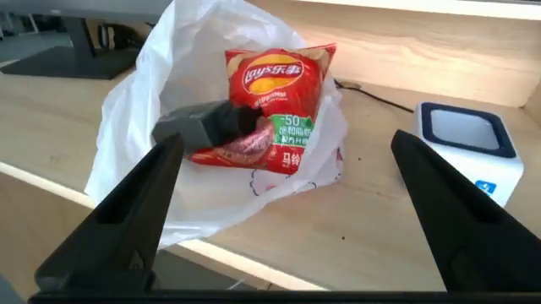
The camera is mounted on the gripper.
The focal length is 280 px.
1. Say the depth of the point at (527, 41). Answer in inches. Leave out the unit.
18.7
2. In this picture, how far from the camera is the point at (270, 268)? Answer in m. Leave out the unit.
0.228
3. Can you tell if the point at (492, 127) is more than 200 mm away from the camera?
Yes
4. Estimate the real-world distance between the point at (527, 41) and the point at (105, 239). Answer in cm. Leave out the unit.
67.2
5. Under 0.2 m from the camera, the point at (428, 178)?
Yes
